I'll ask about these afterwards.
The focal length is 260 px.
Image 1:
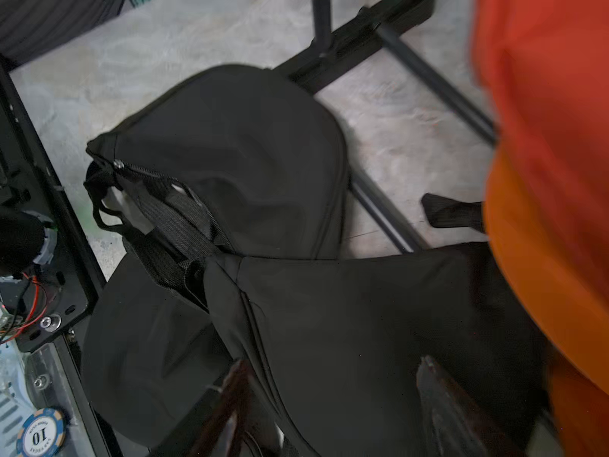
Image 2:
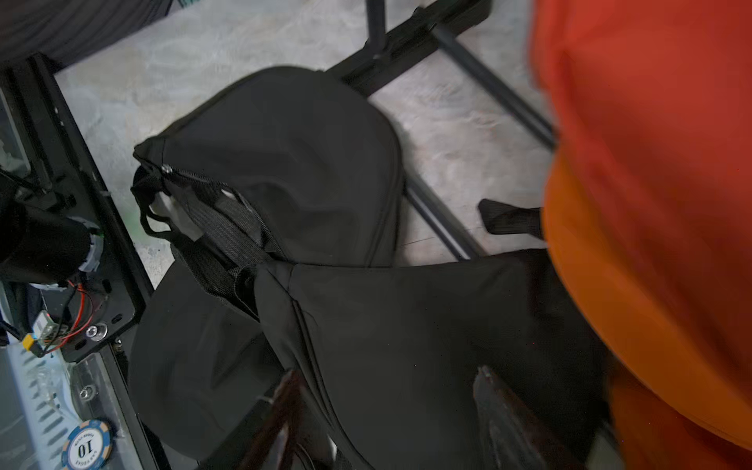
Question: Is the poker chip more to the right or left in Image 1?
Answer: Left.

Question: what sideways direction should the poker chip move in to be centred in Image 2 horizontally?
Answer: Right.

